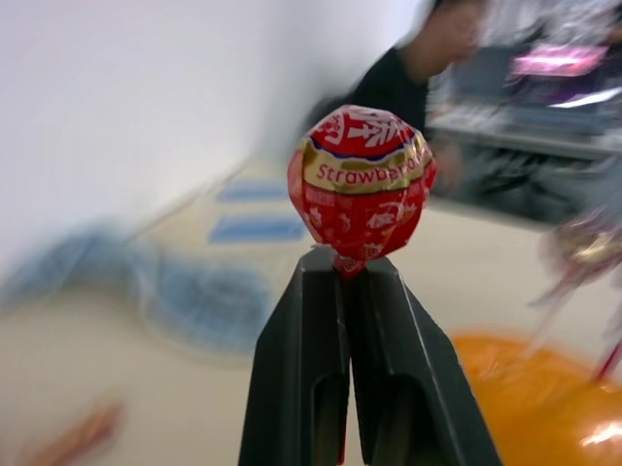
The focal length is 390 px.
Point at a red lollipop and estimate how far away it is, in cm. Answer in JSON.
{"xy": [362, 172], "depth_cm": 6.9}
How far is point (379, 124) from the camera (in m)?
0.071
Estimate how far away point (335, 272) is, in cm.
7.7
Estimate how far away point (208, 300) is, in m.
0.464
